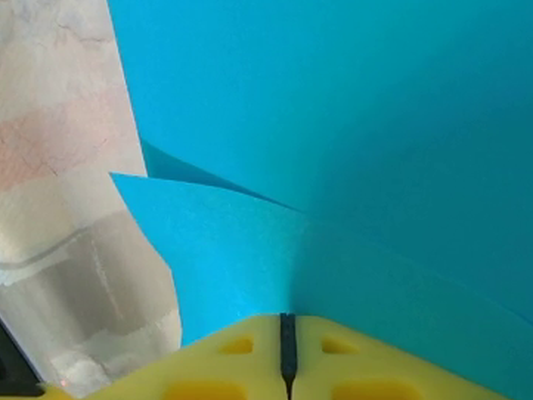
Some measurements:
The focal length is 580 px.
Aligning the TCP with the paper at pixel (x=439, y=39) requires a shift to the right.
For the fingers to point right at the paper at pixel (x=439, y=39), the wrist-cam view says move up.
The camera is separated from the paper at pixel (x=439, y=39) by 2.2 inches.
